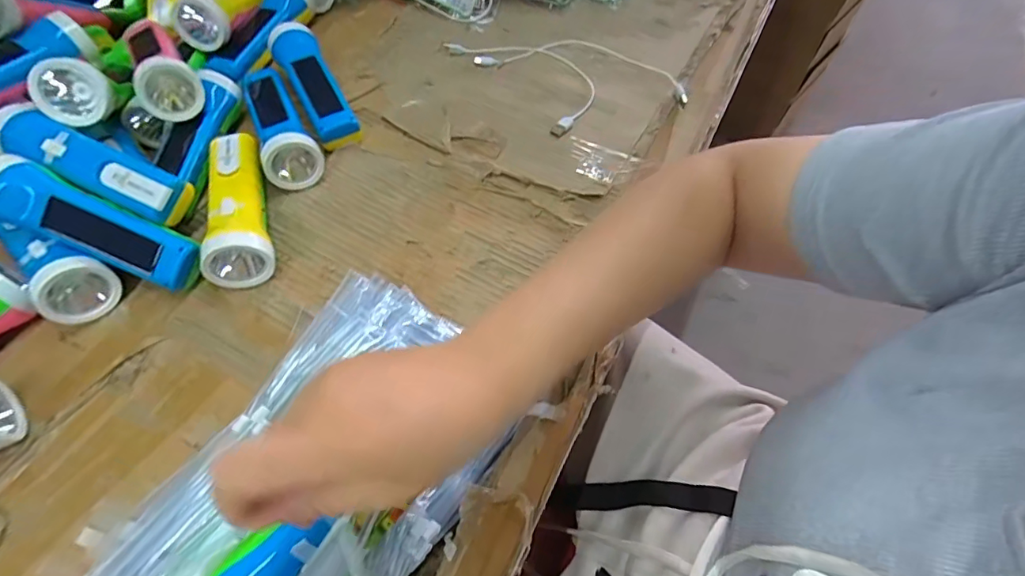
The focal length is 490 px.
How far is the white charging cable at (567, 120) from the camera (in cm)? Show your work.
Endpoints: (442, 45), (687, 102)
Real span ≈ 29.0 cm
Span in the image = √((687 - 442)² + (102 - 45)²) = 252 px
Depth = focal length × real span / span in the image = 490 × 29.0 / 252 = 56.4 cm
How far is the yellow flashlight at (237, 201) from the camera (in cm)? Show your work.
Endpoints: (238, 132), (237, 289)
Real span ≈ 14.0 cm
Span in the image = √((238 - 237)² + (289 - 132)²) = 157 px
Depth = focal length × real span / span in the image = 490 × 14.0 / 157 = 43.7 cm
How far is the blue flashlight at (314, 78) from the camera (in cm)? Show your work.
Endpoints: (281, 23), (343, 144)
Real span ≈ 14.6 cm
Span in the image = √((343 - 281)² + (144 - 23)²) = 136 px
Depth = focal length × real span / span in the image = 490 × 14.6 / 136 = 52.6 cm
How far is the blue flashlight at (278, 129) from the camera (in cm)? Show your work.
Endpoints: (259, 71), (303, 190)
Real span ≈ 12.8 cm
Span in the image = √((303 - 259)² + (190 - 71)²) = 127 px
Depth = focal length × real span / span in the image = 490 × 12.8 / 127 = 49.4 cm
